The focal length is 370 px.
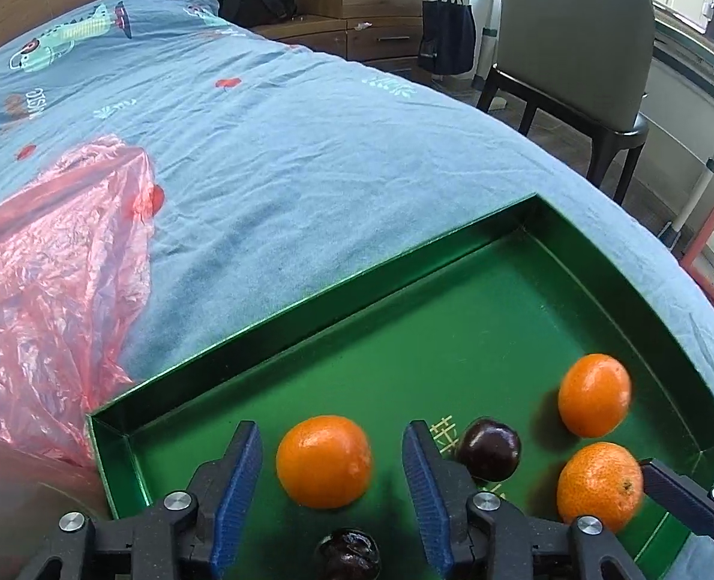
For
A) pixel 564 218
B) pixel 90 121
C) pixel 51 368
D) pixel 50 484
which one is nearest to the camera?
pixel 50 484

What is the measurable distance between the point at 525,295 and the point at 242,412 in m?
0.178

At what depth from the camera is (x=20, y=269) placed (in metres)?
0.214

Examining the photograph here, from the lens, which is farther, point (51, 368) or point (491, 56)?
point (491, 56)

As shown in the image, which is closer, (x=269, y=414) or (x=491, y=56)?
(x=269, y=414)

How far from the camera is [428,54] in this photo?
124.5cm

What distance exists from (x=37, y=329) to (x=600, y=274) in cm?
36.8

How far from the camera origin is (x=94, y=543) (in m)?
0.051

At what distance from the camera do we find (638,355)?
0.188m

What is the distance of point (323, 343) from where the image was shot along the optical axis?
190 mm

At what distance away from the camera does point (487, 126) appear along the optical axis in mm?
363

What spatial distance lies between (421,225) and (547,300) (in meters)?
0.097

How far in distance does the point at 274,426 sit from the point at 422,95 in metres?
0.426

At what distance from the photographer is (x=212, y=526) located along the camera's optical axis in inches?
2.47

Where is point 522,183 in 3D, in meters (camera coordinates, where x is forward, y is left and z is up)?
(0.285, -0.142, 0.094)

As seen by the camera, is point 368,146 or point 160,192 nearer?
point 160,192

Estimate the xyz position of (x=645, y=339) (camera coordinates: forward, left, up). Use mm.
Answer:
(182, -187, -24)

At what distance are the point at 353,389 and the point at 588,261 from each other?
173 millimetres

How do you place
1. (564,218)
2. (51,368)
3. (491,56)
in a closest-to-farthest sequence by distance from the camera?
1. (51,368)
2. (564,218)
3. (491,56)

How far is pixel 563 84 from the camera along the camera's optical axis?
70.8 cm

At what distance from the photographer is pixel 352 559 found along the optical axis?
10.8 centimetres

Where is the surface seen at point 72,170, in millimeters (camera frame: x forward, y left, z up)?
(306, 310, 147)

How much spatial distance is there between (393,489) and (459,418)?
4.7cm
